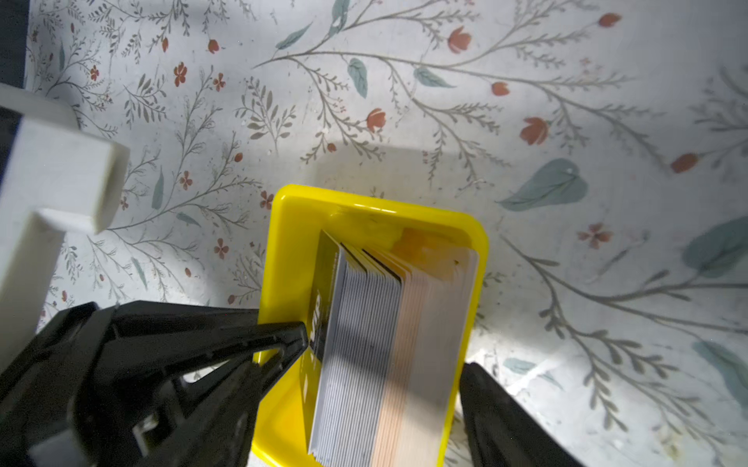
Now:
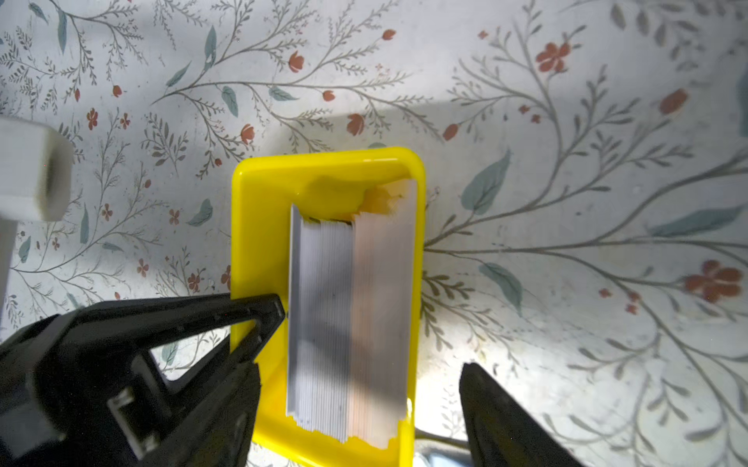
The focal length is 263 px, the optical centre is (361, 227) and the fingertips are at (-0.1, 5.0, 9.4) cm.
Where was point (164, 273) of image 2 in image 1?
[246, 260]
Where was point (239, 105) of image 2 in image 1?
[370, 84]
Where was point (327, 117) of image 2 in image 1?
[493, 116]
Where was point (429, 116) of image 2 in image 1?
[653, 137]
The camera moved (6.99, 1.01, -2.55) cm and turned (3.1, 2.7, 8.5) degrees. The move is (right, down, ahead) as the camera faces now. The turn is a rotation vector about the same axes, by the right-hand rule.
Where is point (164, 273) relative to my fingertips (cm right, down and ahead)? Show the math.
Match in image 1: (246, 260)
Lens distortion: small
With the camera's turn undone = (246, 260) rotated by (-3.1, -2.7, -8.5) degrees = (237, 294)
Shift in x = 237 - 164 = 73 px
Pixels from centre = 237 - 361 = -124 px
Depth = (focal length · move right - pixels from centre · move ahead) / shift = (263 · 6.99 - (-124) · (-2.55)) / 73 = (1838.37 - 316.2) / 73 = 1522.17 / 73 = 20.9 cm
Right of the camera ≈ -15.7 cm
Down from the camera ≈ 3.4 cm
Offset = (right, down, depth) - fingertips = (-15.7, 3.4, 20.9) - (-0.1, 5.0, 9.4) = (-15.6, -1.6, 11.5) cm
Between the fingers? no
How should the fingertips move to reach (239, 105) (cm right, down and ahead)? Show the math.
Match in image 1: (370, 84)
Lens distortion: small
With the camera's turn undone = (370, 84) rotated by (-3.1, -2.7, -8.5) degrees = (338, 103)
Shift in x = 338 - 239 = 99 px
Pixels from centre = 338 - 361 = -23 px
Depth = (focal length · move right - pixels from centre · move ahead) / shift = (263 · 6.99 - (-23) · (-2.55)) / 99 = (1838.37 - 58.65) / 99 = 1779.72 / 99 = 18.0 cm
Right of the camera ≈ -8.4 cm
Down from the camera ≈ -7.9 cm
Offset = (right, down, depth) - fingertips = (-8.4, -7.9, 18.0) - (-0.1, 5.0, 9.4) = (-8.3, -12.9, 8.6) cm
Between the fingers? no
